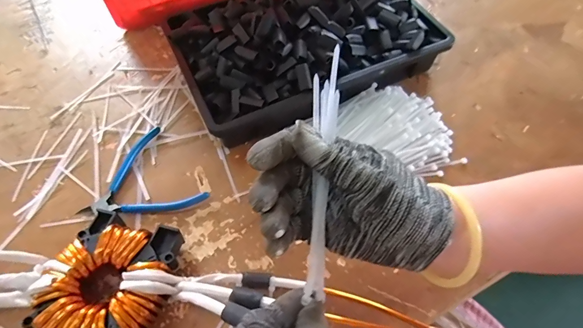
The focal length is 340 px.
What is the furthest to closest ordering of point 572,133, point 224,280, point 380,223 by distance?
point 572,133
point 224,280
point 380,223

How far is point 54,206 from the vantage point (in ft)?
1.396

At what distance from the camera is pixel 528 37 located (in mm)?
576

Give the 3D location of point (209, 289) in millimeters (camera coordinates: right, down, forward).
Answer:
(-77, 119, 326)

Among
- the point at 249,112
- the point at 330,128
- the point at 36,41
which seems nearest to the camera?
the point at 330,128

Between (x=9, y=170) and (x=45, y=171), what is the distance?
48mm

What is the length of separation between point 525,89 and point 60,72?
72.2 cm

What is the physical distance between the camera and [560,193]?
0.270 metres

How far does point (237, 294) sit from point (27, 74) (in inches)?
19.90

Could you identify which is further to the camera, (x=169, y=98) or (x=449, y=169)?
(x=169, y=98)

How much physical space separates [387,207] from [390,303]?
21.1 cm

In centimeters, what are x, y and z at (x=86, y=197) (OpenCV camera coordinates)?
(-25.8, 4.2, 43.3)

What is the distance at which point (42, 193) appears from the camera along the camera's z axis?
43.5 cm

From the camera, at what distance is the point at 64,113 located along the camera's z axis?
0.503 m

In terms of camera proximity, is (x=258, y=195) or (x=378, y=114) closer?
(x=258, y=195)

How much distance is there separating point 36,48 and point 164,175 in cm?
35.7

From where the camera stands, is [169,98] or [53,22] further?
[53,22]

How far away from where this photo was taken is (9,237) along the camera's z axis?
40.2 cm

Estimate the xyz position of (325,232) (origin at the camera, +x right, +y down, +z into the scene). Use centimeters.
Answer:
(2.4, 4.8, 24.2)

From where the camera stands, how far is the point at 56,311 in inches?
12.48

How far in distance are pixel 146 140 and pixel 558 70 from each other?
633 mm

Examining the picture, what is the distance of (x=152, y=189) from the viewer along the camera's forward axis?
0.436 metres

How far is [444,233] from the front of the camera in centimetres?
21.3
